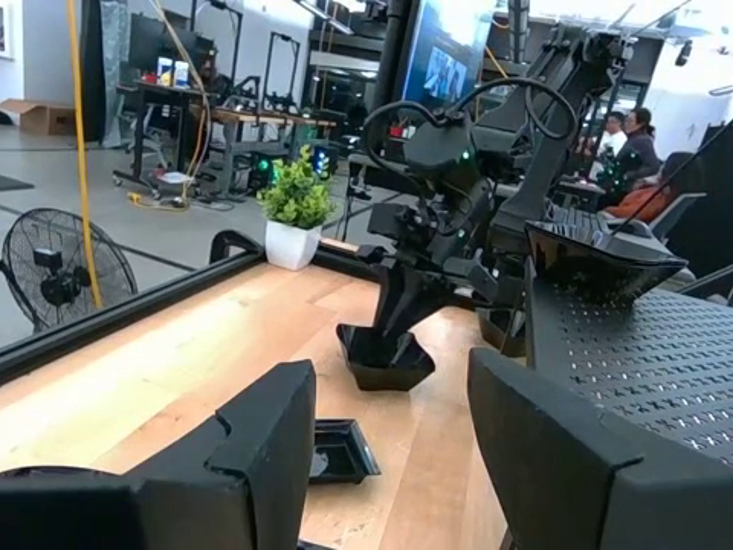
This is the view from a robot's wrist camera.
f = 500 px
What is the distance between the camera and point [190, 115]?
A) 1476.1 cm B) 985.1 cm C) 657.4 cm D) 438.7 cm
D)

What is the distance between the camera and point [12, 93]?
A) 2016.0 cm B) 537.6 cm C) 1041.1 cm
B)

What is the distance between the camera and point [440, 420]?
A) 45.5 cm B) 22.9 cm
A)

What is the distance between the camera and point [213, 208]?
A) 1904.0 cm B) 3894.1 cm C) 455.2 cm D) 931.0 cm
C)

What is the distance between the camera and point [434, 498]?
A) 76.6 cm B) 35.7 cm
B)

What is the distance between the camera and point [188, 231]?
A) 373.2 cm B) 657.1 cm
A)

